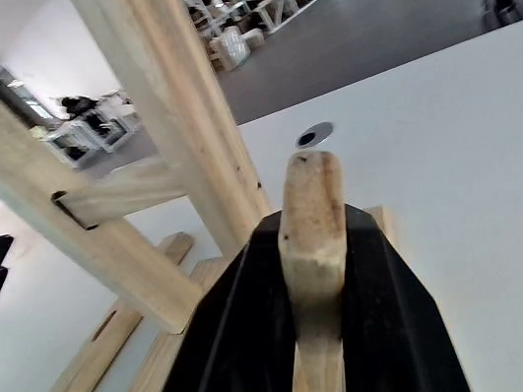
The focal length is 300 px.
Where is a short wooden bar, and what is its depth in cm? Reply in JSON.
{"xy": [314, 242], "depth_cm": 5.9}
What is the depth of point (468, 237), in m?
0.20
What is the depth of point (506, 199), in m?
0.20
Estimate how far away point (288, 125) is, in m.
0.46
